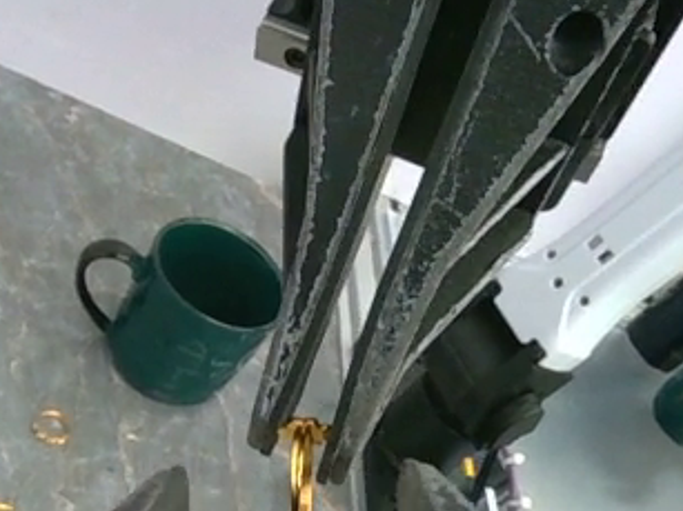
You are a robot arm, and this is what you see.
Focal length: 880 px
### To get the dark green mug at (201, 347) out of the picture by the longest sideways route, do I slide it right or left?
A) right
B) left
A)

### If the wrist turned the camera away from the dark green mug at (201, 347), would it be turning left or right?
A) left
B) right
B)

